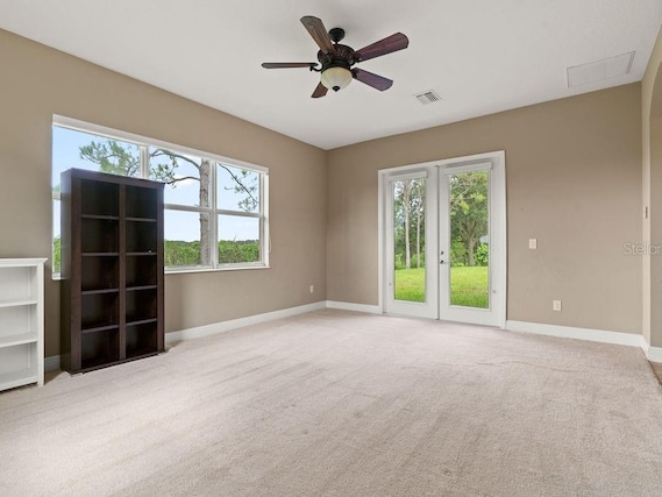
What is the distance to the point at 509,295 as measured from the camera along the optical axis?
4808 mm

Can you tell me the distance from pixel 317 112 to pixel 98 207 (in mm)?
2837

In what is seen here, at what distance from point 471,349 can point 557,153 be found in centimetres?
266

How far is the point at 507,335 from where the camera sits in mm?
4474

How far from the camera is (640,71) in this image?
378 cm

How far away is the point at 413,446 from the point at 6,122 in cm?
395

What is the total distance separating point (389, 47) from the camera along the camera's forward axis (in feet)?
8.91

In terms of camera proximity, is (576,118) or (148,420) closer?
(148,420)

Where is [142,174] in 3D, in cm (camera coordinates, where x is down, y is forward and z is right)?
(-82, 389, -209)

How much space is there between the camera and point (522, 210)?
473cm

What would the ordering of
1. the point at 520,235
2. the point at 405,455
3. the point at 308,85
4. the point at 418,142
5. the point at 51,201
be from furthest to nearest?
the point at 418,142
the point at 520,235
the point at 308,85
the point at 51,201
the point at 405,455

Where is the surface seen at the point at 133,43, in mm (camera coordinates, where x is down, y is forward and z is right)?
(-1816, 3119, -1757)

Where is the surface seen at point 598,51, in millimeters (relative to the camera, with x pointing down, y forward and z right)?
(-1801, 3358, 2445)

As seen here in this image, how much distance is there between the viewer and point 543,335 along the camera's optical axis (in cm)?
449

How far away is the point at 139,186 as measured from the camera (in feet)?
11.6

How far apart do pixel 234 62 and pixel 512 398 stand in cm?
377

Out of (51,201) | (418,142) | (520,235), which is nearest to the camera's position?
(51,201)

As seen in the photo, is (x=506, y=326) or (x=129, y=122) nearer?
(x=129, y=122)

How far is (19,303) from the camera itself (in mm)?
2695

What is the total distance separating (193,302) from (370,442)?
3005 mm

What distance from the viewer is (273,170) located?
549 cm

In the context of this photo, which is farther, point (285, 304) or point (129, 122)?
point (285, 304)

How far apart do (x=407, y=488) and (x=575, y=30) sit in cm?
362
